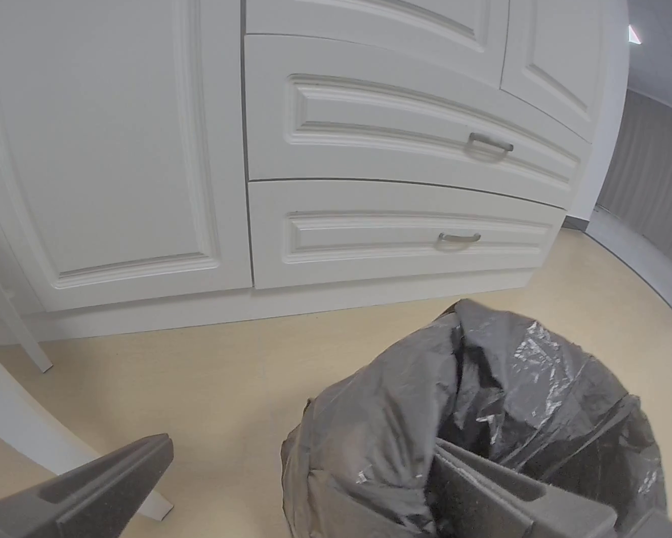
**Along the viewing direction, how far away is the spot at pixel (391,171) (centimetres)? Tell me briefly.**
Approximately 39.8 centimeters.

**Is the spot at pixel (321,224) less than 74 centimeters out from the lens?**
Yes.

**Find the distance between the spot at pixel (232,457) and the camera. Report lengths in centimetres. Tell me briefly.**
About 26.0 centimeters.

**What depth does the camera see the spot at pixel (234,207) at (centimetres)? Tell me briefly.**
Looks like 34.8 centimeters.

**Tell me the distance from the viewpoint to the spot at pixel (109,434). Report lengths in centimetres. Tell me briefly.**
Around 23.4 centimeters.

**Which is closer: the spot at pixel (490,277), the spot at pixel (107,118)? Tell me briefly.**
It's the spot at pixel (107,118).

